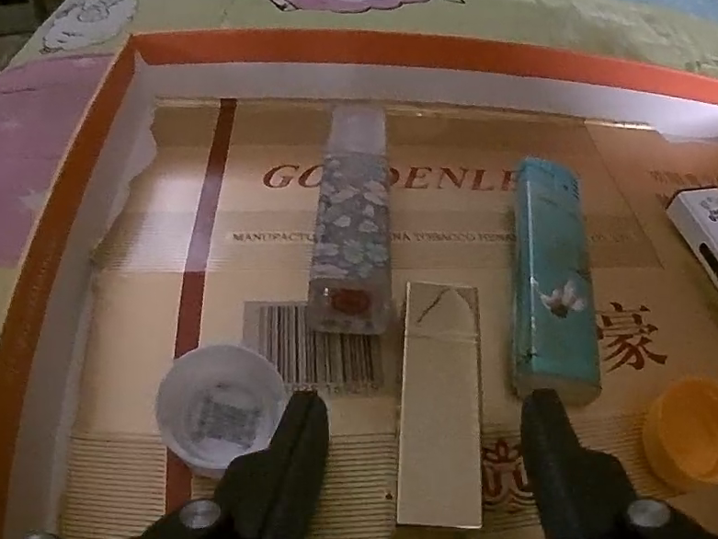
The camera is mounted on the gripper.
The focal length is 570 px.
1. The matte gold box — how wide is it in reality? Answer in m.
I'd estimate 0.018 m.
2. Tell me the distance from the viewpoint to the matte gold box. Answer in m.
About 0.119 m.
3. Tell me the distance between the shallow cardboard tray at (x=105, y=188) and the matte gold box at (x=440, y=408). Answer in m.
Approximately 0.126 m.
